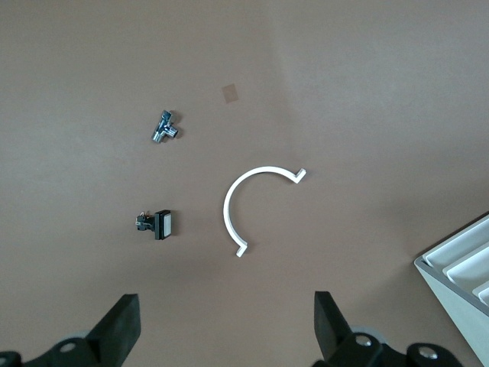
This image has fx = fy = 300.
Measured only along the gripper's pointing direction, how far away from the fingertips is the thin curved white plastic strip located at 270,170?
around 37.4 cm
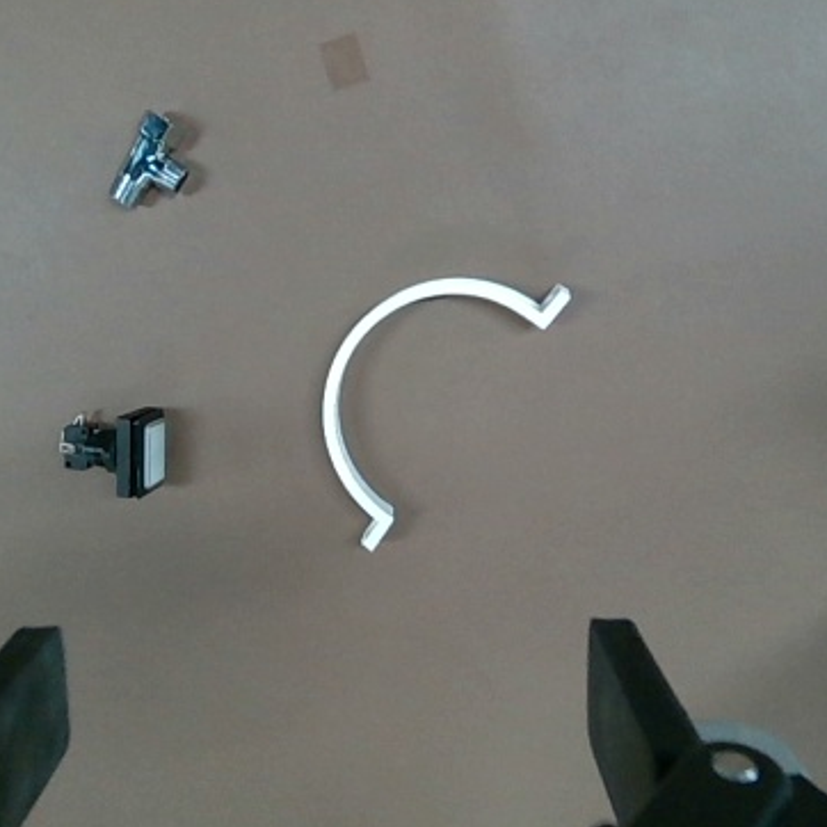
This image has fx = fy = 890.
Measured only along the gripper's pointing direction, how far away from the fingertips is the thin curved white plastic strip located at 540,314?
around 36.3 cm
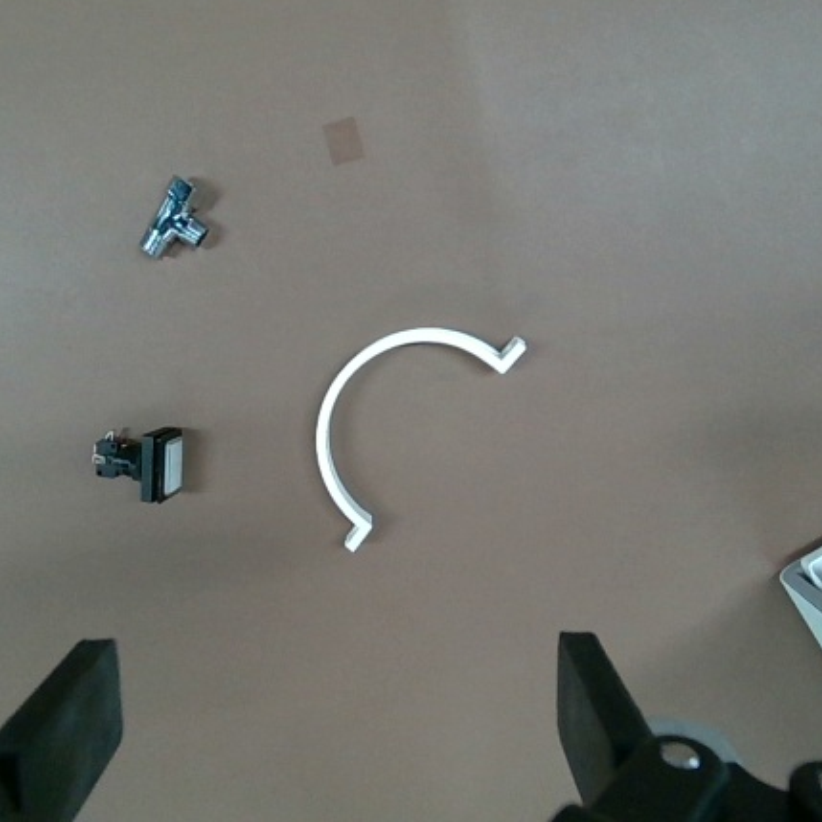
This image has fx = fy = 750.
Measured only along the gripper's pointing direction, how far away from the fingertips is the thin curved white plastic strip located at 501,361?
around 37.2 cm
